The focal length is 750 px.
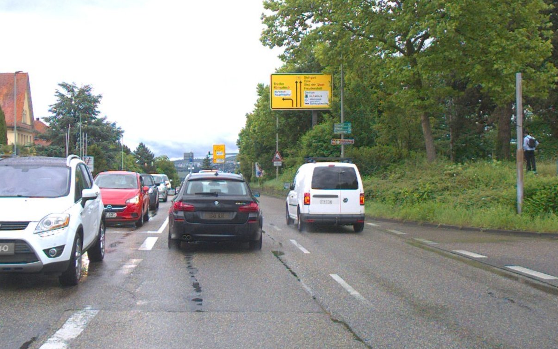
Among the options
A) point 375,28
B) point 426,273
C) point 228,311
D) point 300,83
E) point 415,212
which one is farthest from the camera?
point 300,83

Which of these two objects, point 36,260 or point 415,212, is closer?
point 36,260

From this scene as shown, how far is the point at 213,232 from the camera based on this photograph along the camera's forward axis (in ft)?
44.3

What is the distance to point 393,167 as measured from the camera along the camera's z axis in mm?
32105

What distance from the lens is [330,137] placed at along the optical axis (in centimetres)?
3854

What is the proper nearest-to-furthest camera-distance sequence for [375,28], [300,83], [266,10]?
[375,28] < [266,10] < [300,83]

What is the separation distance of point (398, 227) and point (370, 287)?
1201 centimetres

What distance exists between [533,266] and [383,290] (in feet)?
13.3

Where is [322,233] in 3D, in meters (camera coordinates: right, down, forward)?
(1.08, 1.42, 19.16)

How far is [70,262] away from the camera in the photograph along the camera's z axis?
377 inches

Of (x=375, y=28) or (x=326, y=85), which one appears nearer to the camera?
(x=375, y=28)

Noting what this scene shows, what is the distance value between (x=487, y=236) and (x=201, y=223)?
856 centimetres

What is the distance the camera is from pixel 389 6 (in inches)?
1221

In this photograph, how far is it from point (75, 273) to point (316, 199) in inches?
402

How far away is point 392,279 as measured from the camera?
10870 millimetres

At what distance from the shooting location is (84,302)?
8604 millimetres

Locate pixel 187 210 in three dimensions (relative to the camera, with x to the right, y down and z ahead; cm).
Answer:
(-165, 63, 1346)

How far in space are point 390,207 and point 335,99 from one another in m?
13.5

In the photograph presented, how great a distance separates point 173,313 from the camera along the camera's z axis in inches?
320

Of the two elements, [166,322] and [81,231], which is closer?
[166,322]

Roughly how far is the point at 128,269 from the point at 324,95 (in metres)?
33.0

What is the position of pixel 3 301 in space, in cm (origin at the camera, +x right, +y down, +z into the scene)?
(-323, 143, 865)

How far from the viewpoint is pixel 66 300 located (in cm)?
878
